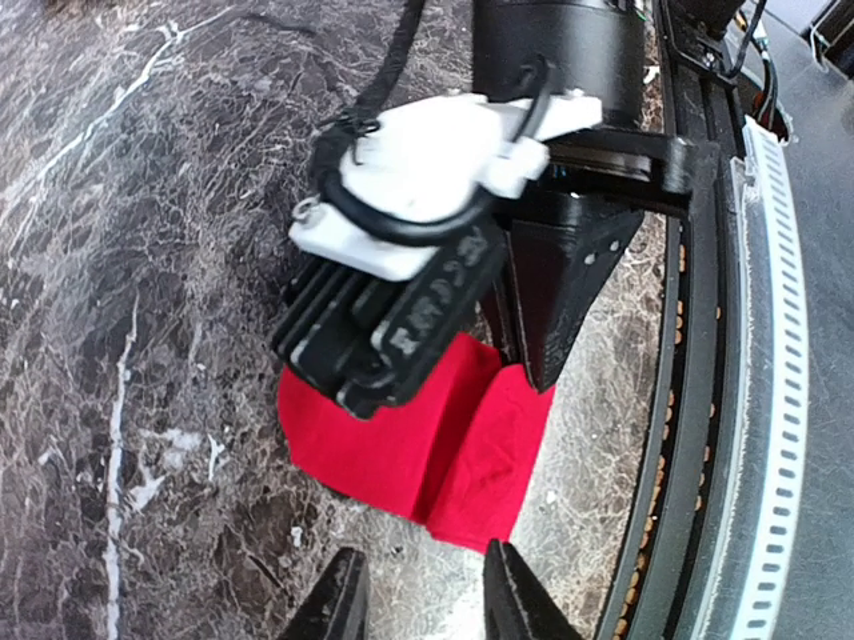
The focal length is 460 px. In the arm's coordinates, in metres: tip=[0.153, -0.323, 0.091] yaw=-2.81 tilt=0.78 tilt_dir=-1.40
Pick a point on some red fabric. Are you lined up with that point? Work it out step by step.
Red fabric: at (443, 460)
Where the gripper would land if lowered straight down: (393, 525)
Offset right in the image: about 0.018 m
Offset up in the image: about 0.025 m
Image right, in the arm's axes = (cos(yaw), sin(yaw)) = (cos(-2.81), sin(-2.81)) = (-0.946, -0.326)
Image up, in the arm's axes = (-sin(yaw), cos(yaw)) = (0.326, -0.946)
Move = offset right * image right + offset up * image up = 0.018 * (-0.946, -0.326) + 0.025 * (0.326, -0.946) = (-0.009, -0.030) m
New position = tip + move = (0.153, -0.323) + (-0.009, -0.030) = (0.144, -0.353) m
Length of the move = sqrt((-0.009)^2 + (-0.030)^2) = 0.031 m
Lined up (within 0.02 m)? 0.031 >= 0.02, so no
